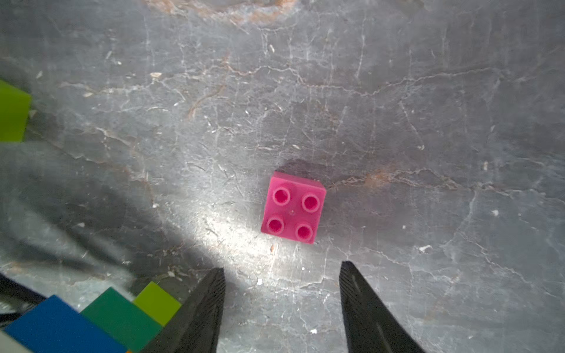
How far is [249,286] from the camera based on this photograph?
140 millimetres

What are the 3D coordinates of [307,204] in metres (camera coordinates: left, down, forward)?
(-0.017, 0.017, 0.109)

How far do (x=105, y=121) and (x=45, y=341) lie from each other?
0.110 meters

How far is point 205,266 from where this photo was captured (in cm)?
14.0

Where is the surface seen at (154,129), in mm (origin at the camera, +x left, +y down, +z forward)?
(80, -25, 128)

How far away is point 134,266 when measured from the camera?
0.142 meters

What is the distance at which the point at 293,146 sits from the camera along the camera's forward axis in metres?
0.125

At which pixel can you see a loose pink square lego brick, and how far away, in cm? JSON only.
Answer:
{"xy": [293, 207], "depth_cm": 11.0}

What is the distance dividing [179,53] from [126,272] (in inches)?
5.77

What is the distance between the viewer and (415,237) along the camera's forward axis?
0.425 ft

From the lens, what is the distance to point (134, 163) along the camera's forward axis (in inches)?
5.19

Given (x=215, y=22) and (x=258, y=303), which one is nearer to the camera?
(x=215, y=22)

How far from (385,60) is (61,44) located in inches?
7.84

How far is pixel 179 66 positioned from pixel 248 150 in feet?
0.209

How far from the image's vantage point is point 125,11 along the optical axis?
119mm

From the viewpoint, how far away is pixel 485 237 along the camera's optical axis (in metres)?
0.127

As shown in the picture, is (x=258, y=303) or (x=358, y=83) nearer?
(x=358, y=83)

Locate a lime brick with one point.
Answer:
[11, 113]

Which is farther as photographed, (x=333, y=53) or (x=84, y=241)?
(x=84, y=241)
